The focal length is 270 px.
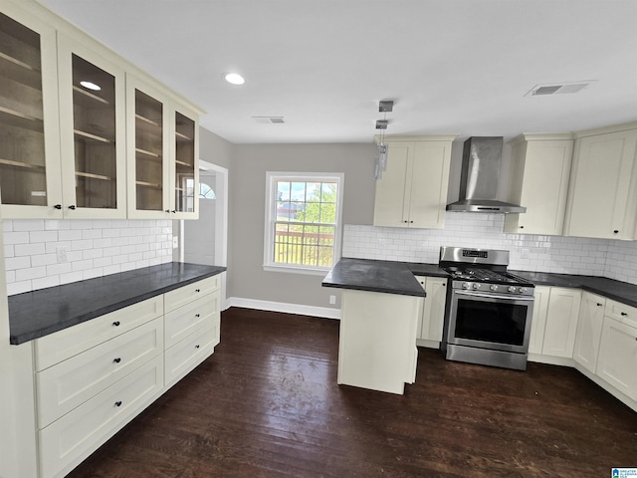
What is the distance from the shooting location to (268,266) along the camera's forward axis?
4125mm

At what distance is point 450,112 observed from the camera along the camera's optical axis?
8.17ft

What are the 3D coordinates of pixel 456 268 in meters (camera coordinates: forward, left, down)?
(3.45, -1.76, 0.37)

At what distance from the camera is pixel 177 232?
3.00 meters

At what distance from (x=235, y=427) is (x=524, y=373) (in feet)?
9.40

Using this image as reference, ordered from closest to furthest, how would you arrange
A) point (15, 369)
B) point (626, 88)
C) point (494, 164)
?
point (15, 369)
point (626, 88)
point (494, 164)

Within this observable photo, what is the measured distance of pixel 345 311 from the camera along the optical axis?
238 centimetres

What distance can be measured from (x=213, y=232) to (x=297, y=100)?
2424mm

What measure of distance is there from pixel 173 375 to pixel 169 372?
7 cm

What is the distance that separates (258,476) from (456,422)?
4.85 feet

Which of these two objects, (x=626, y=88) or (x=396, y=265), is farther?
(x=396, y=265)

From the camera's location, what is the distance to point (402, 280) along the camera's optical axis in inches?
99.5

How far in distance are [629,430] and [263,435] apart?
2.75 meters

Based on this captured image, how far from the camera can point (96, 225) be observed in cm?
213

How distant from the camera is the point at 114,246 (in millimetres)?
2293

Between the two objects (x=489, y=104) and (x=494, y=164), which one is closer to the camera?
(x=489, y=104)

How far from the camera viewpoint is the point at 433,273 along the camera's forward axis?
10.1 feet

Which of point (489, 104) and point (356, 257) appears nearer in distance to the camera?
point (489, 104)

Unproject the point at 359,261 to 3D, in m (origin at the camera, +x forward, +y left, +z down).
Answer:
(3.62, -0.55, 0.30)

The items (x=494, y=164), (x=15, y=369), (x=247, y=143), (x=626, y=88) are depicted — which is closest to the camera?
(x=15, y=369)

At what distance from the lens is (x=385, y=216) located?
3.46 metres

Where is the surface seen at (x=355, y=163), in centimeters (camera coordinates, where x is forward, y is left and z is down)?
(377, -52, -105)

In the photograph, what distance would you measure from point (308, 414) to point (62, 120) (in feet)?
8.19
